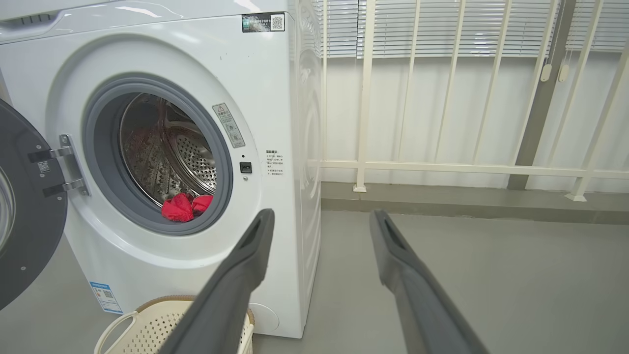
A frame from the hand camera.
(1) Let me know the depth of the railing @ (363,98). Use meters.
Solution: The range from the camera to the railing @ (363,98) is 1.263 meters.
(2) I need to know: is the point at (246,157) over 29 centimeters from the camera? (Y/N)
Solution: Y
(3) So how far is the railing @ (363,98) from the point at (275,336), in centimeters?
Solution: The distance of the railing @ (363,98) from the point at (275,336) is about 114.8 centimeters.
